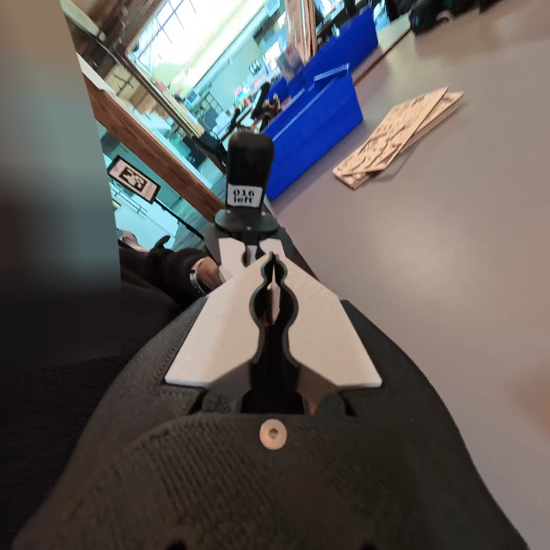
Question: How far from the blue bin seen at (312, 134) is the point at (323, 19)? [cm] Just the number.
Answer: 492.0

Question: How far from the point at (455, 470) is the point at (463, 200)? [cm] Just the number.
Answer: 26.4

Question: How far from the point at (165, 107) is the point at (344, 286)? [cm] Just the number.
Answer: 599.3

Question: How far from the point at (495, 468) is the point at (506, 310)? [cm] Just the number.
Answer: 9.7

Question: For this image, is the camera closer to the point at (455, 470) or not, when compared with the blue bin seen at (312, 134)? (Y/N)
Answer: Y

